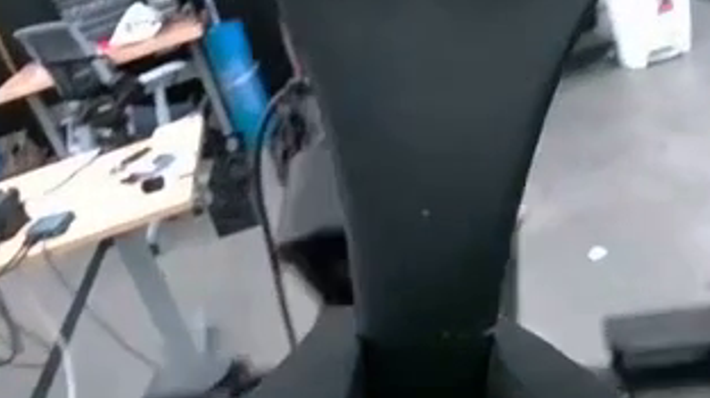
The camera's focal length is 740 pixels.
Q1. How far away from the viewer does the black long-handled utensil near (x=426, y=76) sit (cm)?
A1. approximately 8 cm

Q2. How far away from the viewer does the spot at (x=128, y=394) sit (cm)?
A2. approximately 258 cm

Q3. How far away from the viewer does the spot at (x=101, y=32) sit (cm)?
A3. approximately 460 cm

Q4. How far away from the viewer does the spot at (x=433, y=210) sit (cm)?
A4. approximately 9 cm

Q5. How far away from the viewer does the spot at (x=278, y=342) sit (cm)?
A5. approximately 260 cm

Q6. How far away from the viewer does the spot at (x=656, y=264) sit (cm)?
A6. approximately 241 cm

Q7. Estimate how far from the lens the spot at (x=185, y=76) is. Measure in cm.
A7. approximately 416 cm

